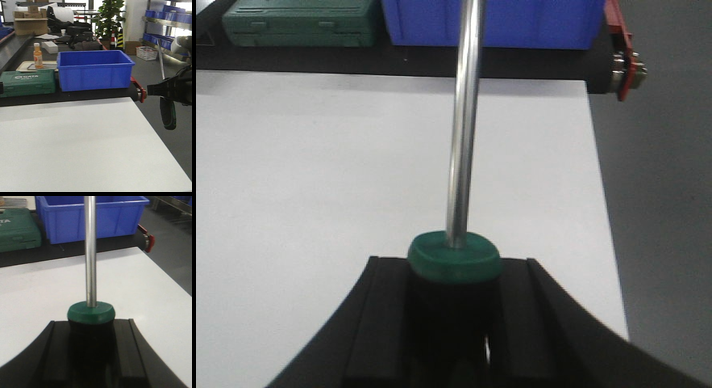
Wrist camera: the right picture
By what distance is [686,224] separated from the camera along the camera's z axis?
4.982 feet

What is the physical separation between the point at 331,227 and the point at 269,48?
0.548 metres

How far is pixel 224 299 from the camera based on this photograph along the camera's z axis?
0.546 metres

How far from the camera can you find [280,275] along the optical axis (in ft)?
1.868

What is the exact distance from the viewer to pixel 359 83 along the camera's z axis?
2.941ft

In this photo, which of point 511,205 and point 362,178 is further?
point 362,178

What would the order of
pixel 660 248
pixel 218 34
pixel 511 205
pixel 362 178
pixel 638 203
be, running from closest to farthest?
pixel 511 205 → pixel 362 178 → pixel 218 34 → pixel 660 248 → pixel 638 203

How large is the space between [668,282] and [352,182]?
1172 mm

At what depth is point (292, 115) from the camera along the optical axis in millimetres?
827

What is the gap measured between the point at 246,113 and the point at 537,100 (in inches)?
23.72

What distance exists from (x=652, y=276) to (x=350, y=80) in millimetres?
1165

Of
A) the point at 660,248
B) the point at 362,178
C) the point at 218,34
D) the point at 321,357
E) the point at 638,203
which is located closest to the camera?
the point at 321,357

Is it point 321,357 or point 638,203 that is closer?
point 321,357

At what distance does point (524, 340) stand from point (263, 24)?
99.7 cm

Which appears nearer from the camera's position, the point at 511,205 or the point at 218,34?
the point at 511,205

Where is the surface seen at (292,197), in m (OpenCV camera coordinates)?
(-0.271, 0.030, 0.671)

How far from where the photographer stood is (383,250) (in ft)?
1.937

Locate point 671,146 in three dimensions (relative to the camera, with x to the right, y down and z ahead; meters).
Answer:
(0.967, -0.147, 1.803)

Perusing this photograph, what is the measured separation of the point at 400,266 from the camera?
0.099m

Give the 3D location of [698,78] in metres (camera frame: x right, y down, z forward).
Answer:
(1.289, -0.537, 2.135)

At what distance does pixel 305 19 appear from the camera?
884 mm

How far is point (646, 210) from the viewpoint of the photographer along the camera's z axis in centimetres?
157.1

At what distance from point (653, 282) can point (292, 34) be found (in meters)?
1.320
